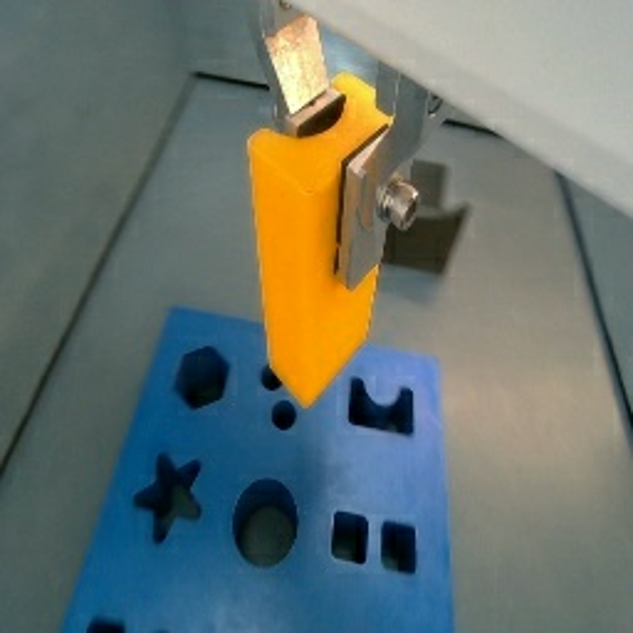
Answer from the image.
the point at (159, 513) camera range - 0.276 meters
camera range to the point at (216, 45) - 0.616 meters
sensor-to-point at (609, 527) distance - 0.316 meters
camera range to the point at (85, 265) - 0.395 meters
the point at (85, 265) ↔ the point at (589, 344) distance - 0.526 meters
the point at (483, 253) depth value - 0.452 meters
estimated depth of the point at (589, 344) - 0.400 meters
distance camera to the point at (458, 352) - 0.386 meters
